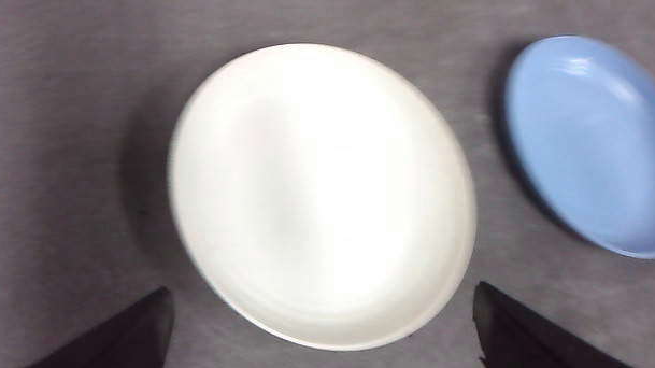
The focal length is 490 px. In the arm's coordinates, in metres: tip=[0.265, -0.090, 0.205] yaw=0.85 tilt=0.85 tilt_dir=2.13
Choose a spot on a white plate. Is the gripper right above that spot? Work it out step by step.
White plate: at (323, 195)
Where the gripper would land: (227, 366)
Error right in the image ≈ 0.055 m
Error up in the image ≈ 0.110 m
Image right, in the arm's axes = (cos(yaw), sin(yaw)) = (cos(0.85), sin(0.85)) = (0.660, 0.751)
Image up, in the arm's axes = (-sin(yaw), cos(yaw)) = (-0.751, 0.660)
Move = error right × image right + error up × image up = 0.055 × (0.660, 0.751) + 0.110 × (-0.751, 0.660) = (-0.046, 0.114) m
Target = tip + move = (0.265, -0.090) + (-0.046, 0.114) = (0.219, 0.024) m
Length of the move = √((-0.046)² + 0.114²) = 0.123 m
Lined up (within 0.02 m)? 0.123 ≥ 0.02, so no
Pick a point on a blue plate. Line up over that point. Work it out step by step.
Blue plate: at (592, 143)
Where the gripper would land: (227, 366)
Error right in the image ≈ 0.304 m
Error up in the image ≈ 0.190 m
Image right, in the arm's axes = (cos(yaw), sin(yaw)) = (cos(0.85), sin(0.85)) = (0.660, 0.751)
Image up, in the arm's axes = (-sin(yaw), cos(yaw)) = (-0.751, 0.660)
Move = error right × image right + error up × image up = 0.304 × (0.660, 0.751) + 0.190 × (-0.751, 0.660) = (0.058, 0.354) m
Target = tip + move = (0.265, -0.090) + (0.058, 0.354) = (0.323, 0.264) m
Length of the move = √(0.058² + 0.354²) = 0.359 m
Lined up before moving (within 0.02 m)? 0.359 ≥ 0.02, so no
